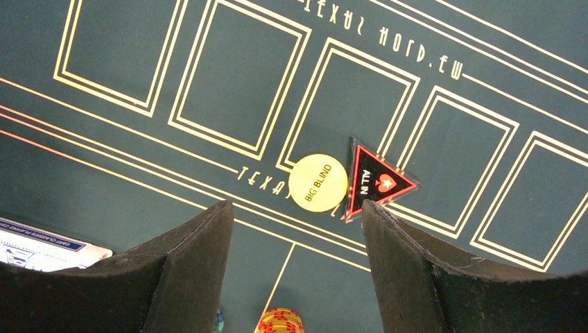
Input: Which way is the yellow disc from the gripper, left or right?
Output: right
Input: Teleop check — nudging the hand 10 cm forward, would it still be short of the triangle marker at (381, 183)? True or false?
Output: False.
Input: What's the lateral misalignment of the triangle marker at (381, 183) relative to the jaws? (in cm) Just the number. Positive means right.
Output: 6.8
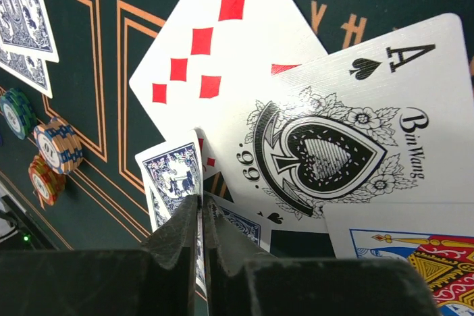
Input: Which way is the blue-backed playing card at (19, 16) from the gripper, left or right?
Output: left
Input: Teleop check — nudging the hand 30 cm forward, would it still be short of the blue-backed playing card at (19, 16)? True or false?
Output: False.
